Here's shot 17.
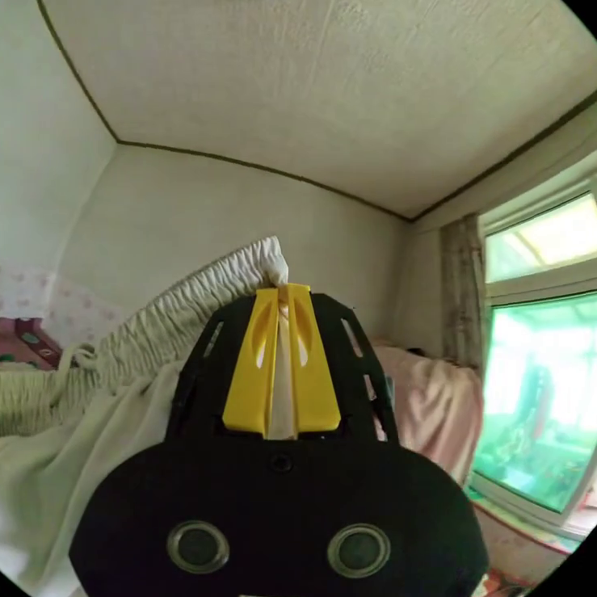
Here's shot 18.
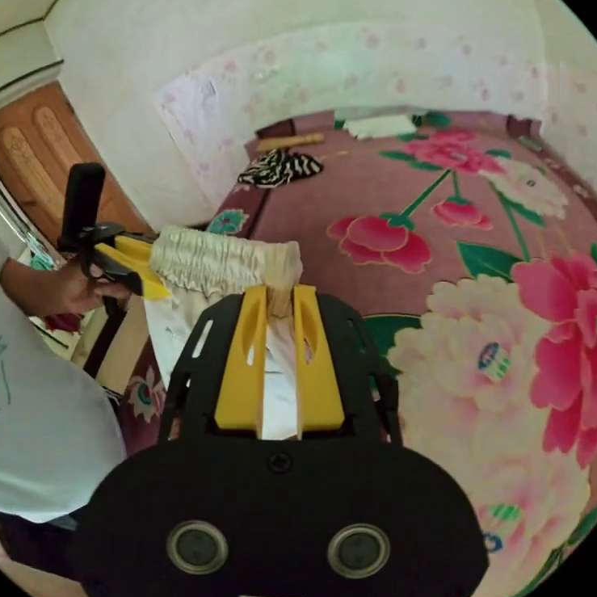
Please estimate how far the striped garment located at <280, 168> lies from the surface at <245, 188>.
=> 0.19 m.
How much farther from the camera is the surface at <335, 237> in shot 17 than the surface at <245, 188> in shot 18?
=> 0.76 m.
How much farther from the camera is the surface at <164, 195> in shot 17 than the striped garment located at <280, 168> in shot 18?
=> 0.55 m.
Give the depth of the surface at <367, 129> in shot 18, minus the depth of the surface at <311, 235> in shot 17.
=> -0.59 m.
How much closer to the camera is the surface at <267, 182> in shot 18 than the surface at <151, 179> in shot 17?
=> 0.55 m.
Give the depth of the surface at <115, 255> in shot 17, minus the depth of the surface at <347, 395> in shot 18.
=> 1.36 m.
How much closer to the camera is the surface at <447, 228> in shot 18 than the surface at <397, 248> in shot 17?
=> 1.24 m.
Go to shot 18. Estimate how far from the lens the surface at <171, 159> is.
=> 1.49 m.
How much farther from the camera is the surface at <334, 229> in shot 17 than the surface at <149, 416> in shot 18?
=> 1.27 m.
